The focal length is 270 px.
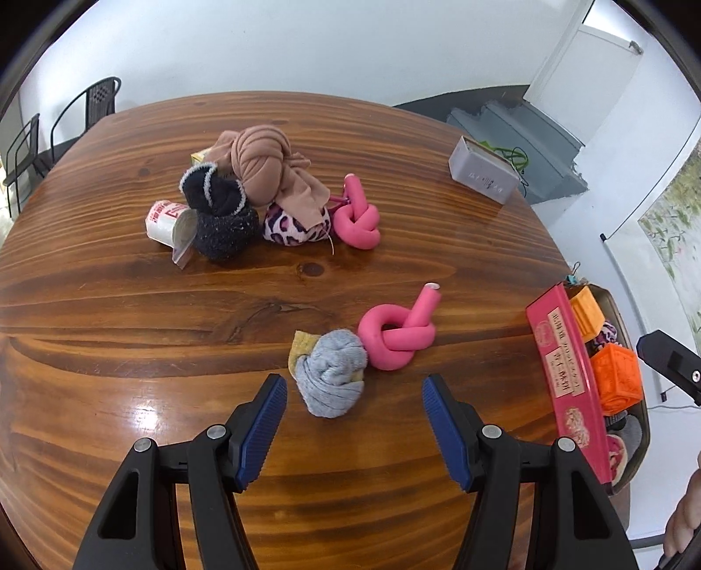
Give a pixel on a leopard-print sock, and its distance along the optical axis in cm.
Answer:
(294, 226), 20.0 cm

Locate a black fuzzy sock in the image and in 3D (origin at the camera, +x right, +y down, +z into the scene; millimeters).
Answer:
(221, 215), at (-98, -69, 174)

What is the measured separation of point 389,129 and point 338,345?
0.457m

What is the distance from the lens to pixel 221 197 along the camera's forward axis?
170mm

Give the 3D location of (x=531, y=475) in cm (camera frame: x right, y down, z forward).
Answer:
(5.6, 5.3, 5.9)

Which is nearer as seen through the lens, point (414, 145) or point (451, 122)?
point (414, 145)

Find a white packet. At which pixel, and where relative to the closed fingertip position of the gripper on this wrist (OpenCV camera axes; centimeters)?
(167, 222), offset (-15.0, -10.4, 3.9)

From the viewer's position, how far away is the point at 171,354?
15.7 centimetres

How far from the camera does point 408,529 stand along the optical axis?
0.136 metres

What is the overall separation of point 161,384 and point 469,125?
186.0cm

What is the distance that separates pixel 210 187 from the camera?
162 mm

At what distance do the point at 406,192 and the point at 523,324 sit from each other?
214 mm

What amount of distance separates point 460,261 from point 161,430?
0.311 metres

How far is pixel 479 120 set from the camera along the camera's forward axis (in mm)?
1409

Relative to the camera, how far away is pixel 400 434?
0.562 ft

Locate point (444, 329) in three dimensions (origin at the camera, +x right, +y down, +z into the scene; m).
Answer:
(0.077, 0.019, 0.224)

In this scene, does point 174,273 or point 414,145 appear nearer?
point 174,273

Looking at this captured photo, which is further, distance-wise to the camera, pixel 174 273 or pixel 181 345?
pixel 174 273

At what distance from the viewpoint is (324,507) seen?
13.5 cm

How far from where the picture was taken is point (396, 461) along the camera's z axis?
160 mm

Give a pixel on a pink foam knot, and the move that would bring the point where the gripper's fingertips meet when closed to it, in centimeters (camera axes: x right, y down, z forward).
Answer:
[397, 334], offset (2.9, -1.7, 5.2)

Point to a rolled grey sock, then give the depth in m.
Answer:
[332, 373], 0.144 m
